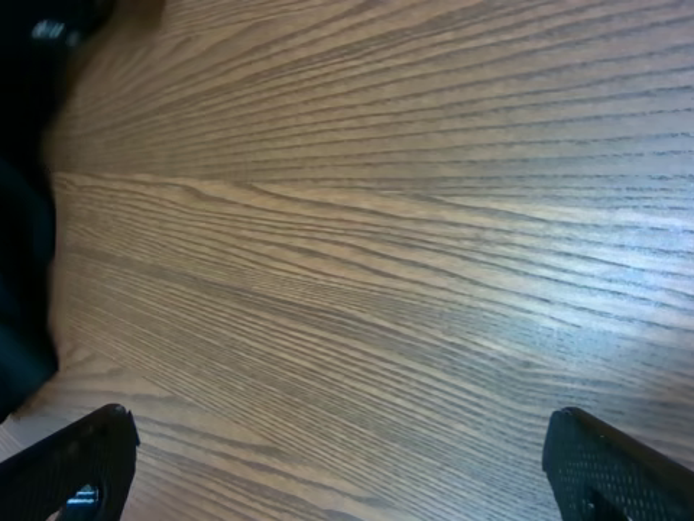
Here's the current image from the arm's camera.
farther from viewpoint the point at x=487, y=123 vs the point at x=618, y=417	the point at x=487, y=123
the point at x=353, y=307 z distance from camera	10.7 inches
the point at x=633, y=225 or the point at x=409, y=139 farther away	the point at x=409, y=139
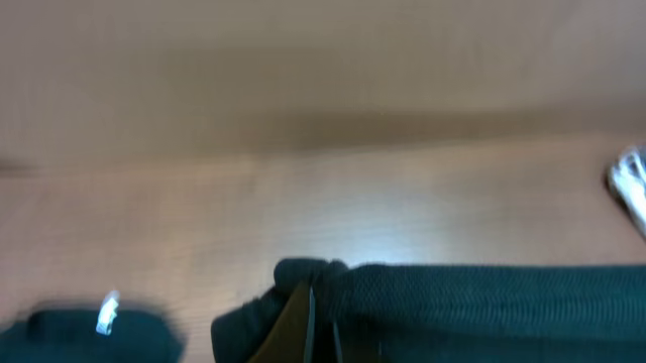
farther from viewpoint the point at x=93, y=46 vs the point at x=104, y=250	the point at x=104, y=250
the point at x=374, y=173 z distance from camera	24.6 inches
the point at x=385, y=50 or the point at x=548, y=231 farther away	the point at x=548, y=231
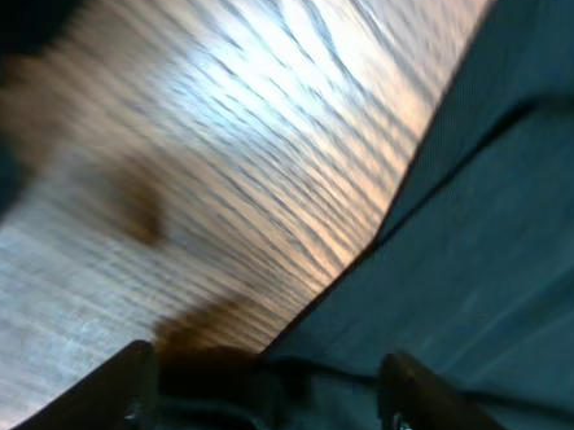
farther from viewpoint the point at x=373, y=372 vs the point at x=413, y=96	the point at x=373, y=372
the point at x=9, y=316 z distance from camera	4.3 inches
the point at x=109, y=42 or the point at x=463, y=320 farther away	the point at x=463, y=320
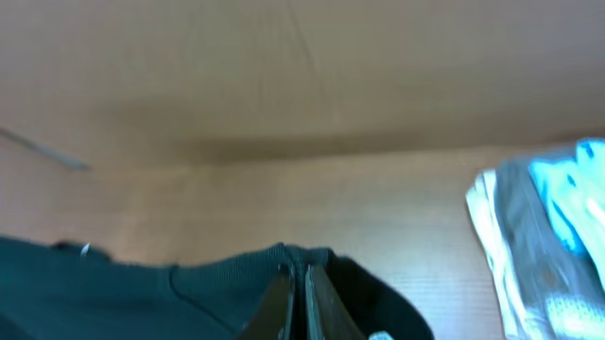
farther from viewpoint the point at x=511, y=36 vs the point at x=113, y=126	the point at x=113, y=126
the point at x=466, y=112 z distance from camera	20.7 inches
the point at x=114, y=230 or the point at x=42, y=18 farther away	the point at x=114, y=230
